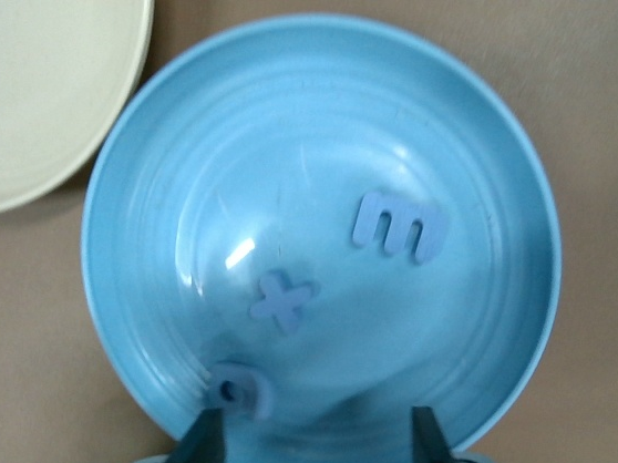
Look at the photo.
### What is the fingertip distance to the blue plate at (321, 215) (cm)? Round it. Leave out the unit.
9

